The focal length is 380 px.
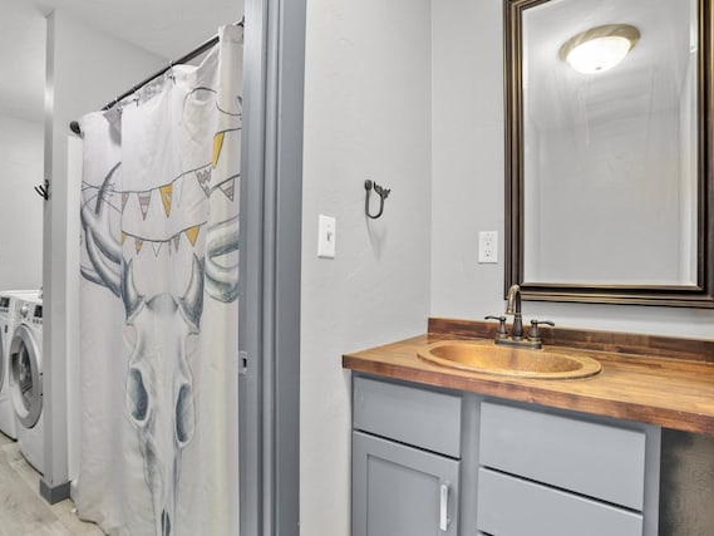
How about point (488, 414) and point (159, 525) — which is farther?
point (159, 525)

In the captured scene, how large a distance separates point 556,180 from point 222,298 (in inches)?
48.1

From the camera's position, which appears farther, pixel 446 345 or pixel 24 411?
pixel 24 411

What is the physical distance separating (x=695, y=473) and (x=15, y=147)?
187 inches

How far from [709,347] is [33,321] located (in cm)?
297

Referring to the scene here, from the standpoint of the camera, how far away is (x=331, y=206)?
111cm

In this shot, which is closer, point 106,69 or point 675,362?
point 675,362

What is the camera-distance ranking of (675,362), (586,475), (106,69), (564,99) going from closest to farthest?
1. (586,475)
2. (675,362)
3. (564,99)
4. (106,69)

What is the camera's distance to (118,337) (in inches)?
66.8

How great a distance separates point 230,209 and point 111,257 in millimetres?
888

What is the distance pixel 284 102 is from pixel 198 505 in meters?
1.29

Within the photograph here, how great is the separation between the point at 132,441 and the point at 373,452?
3.48ft

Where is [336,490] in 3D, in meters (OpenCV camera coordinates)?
(-0.06, 0.67, 1.13)

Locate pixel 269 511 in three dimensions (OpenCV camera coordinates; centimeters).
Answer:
(-22, 60, 94)

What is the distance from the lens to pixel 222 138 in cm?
119

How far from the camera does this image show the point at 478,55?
1503mm

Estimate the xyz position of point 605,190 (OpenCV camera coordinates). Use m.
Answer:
(0.84, -0.26, 1.25)

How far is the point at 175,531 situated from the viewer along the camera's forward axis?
1.33m

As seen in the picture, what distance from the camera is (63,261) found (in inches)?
73.1

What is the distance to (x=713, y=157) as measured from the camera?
1075 mm

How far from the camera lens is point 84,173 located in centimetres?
182

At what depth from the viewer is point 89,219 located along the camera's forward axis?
5.88ft

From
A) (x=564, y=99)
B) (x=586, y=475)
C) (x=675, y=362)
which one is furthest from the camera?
(x=564, y=99)
